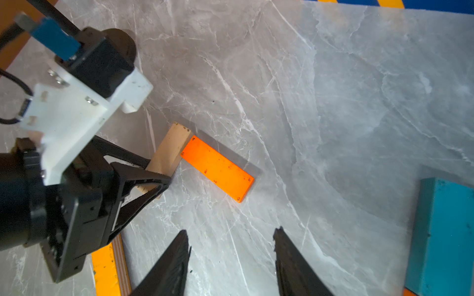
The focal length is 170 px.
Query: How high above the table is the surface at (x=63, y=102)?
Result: 0.123 metres
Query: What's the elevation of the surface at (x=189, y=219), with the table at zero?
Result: 0.000 metres
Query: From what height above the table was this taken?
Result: 0.192 metres
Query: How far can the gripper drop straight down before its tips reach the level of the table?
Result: 0.088 metres
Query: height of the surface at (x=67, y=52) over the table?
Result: 0.136 metres
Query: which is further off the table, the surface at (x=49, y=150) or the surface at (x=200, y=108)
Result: the surface at (x=49, y=150)
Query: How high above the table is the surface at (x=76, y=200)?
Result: 0.111 metres
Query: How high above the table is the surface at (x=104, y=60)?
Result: 0.125 metres
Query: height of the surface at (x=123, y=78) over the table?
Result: 0.112 metres
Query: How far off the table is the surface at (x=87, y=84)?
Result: 0.125 metres
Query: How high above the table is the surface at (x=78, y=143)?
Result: 0.113 metres
